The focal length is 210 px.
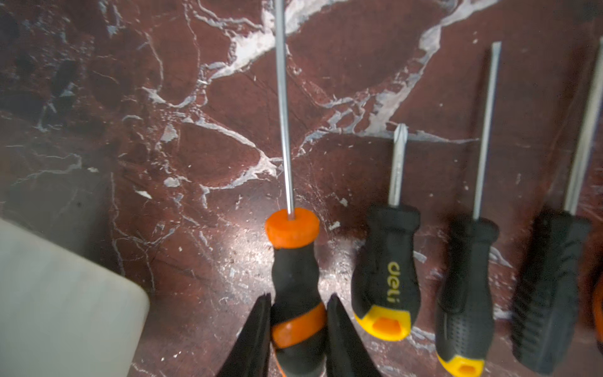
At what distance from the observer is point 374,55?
0.112 metres

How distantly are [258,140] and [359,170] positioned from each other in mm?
64

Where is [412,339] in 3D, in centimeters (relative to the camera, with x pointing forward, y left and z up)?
(13.2, -7.2, -8.9)

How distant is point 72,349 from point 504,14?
0.256 m

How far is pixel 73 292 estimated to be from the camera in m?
0.114

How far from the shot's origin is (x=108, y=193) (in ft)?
0.556

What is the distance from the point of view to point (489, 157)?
0.353 ft

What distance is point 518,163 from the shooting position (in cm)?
10.5

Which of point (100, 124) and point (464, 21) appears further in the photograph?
point (100, 124)

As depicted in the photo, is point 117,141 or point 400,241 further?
point 117,141

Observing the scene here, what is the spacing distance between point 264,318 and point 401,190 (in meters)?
0.093

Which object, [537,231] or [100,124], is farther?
[100,124]

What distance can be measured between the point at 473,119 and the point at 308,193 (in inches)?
3.65

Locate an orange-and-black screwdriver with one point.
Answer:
[293, 277]

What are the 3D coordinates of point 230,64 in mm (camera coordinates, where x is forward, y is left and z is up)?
(130, 41, 69)

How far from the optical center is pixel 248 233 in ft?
0.479

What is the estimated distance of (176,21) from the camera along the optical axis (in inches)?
5.26

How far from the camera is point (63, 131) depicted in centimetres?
17.0
